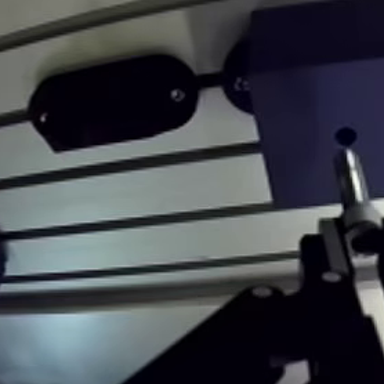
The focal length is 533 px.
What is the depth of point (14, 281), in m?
0.412
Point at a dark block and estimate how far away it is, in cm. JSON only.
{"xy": [310, 68], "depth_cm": 20.8}
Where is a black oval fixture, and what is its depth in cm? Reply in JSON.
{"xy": [111, 101], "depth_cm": 28.3}
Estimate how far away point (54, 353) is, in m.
0.461
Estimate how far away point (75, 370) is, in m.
0.481
